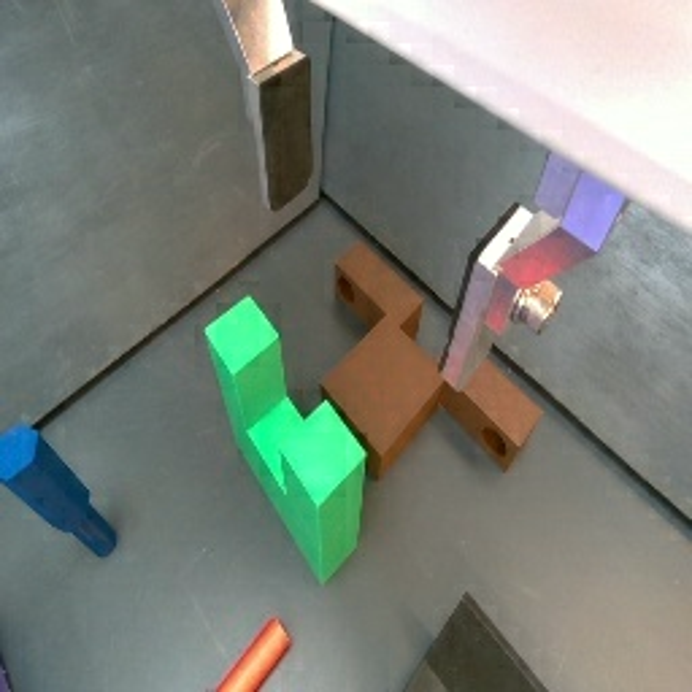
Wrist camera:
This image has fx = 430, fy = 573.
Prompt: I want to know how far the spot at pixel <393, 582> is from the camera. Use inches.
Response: 10.5 in

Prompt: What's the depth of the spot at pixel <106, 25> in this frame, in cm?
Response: 30.6 cm

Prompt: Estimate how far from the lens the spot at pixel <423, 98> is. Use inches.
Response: 12.5 in

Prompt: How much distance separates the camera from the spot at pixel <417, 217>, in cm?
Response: 36.0 cm

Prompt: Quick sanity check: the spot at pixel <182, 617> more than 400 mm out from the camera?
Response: no

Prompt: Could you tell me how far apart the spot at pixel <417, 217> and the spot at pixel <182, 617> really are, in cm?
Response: 28.3 cm

